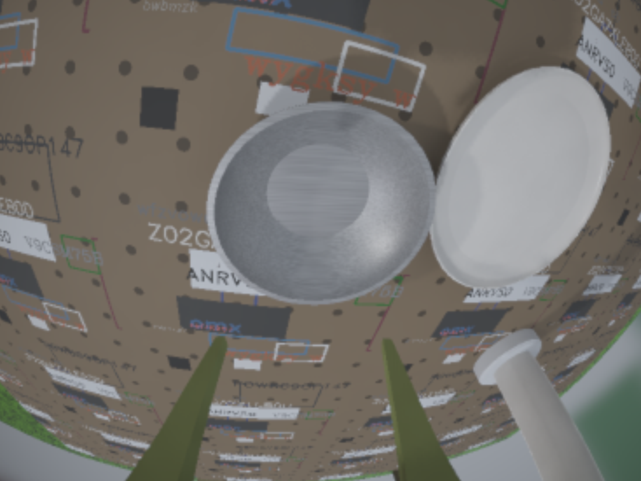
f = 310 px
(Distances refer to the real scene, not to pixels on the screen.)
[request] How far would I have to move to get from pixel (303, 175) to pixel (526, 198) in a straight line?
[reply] 15.4 centimetres.
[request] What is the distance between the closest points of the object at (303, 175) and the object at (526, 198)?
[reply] 1.4 centimetres.
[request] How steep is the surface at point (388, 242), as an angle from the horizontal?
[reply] 52 deg.
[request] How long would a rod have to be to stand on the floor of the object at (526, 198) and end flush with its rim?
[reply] 1.0 centimetres.
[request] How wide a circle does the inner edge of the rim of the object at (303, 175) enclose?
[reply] 9.9 centimetres.
